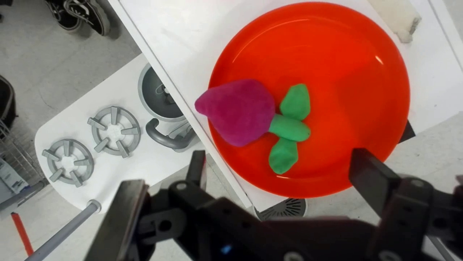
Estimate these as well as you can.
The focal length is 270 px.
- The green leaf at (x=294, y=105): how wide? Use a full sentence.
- Side to side, the width of the green leaf at (x=294, y=105) is about 2.8 cm.
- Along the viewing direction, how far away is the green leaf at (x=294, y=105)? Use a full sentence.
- The z-distance from the camera to the green leaf at (x=294, y=105) is 25.6 cm.
